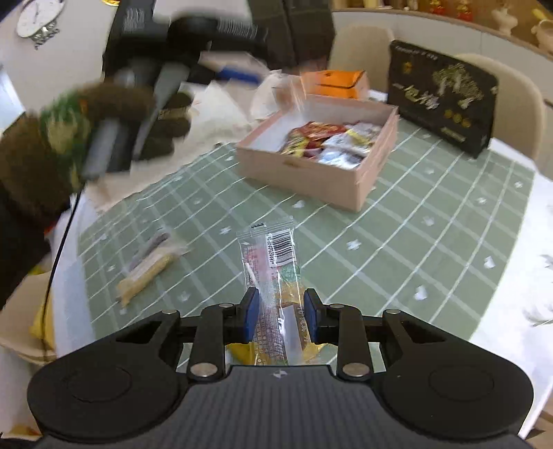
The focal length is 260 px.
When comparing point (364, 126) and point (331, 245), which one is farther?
point (364, 126)

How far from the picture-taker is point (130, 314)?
0.297 metres

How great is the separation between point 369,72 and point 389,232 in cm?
108.8

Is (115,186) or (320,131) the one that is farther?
(115,186)

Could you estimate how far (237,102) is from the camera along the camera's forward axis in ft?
1.651

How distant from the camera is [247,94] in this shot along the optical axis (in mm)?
555

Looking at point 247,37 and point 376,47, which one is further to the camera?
point 376,47

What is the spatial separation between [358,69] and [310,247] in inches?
45.33

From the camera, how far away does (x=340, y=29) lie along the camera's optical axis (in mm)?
1059

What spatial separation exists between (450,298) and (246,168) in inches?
13.09

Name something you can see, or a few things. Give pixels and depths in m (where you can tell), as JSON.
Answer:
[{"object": "clear wrapped snack bar", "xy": [273, 273]}, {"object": "open pink box", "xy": [363, 180], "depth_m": 0.299}]

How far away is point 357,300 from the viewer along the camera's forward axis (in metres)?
0.252

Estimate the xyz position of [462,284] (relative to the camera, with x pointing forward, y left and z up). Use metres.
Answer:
(0.230, -0.199, -0.055)

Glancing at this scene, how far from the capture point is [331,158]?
0.363m

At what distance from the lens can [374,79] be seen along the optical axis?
1.002 m

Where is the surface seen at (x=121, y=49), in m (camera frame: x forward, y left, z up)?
(0.123, 0.116, 0.134)

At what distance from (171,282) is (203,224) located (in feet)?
0.331

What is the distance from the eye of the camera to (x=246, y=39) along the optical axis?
16.9 centimetres
